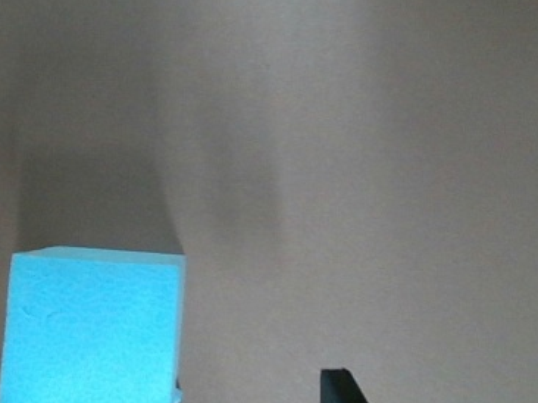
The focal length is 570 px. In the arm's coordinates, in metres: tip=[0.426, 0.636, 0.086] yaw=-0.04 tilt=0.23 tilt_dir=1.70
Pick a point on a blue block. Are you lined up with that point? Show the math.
Blue block: at (91, 314)
Going straight down, the gripper lands at: (162, 358)
Gap right in the picture ≈ -0.025 m
Gap up in the picture ≈ 0.015 m
Picture right, in the arm's axes = (cos(yaw), sin(yaw)) = (cos(-0.04), sin(-0.04)) = (0.999, -0.040)
Picture up, in the arm's axes = (-sin(yaw), cos(yaw)) = (0.040, 0.999)
Move = gap right · picture right + gap up · picture up = -0.025 · (0.999, -0.040) + 0.015 · (0.040, 0.999) = (-0.024, 0.016) m
Target = tip + move = (0.426, 0.636) + (-0.024, 0.016) = (0.402, 0.652) m
Length of the move = √((-0.024)² + 0.016²) = 0.029 m
Lined up (within 0.02 m)? 0.029 ≥ 0.02, so no
